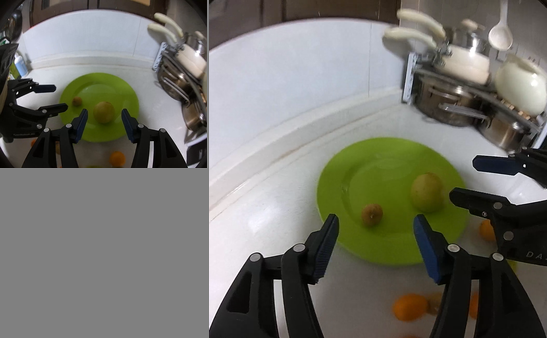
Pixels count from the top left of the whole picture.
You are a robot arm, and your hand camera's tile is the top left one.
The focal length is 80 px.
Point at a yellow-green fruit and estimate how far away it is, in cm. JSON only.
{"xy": [104, 112], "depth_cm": 15.8}
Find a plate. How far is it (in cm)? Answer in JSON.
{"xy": [116, 87], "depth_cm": 25.5}
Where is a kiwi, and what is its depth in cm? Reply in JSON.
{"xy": [77, 101], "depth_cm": 19.3}
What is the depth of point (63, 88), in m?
0.25
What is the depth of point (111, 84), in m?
0.26
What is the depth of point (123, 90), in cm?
24.3
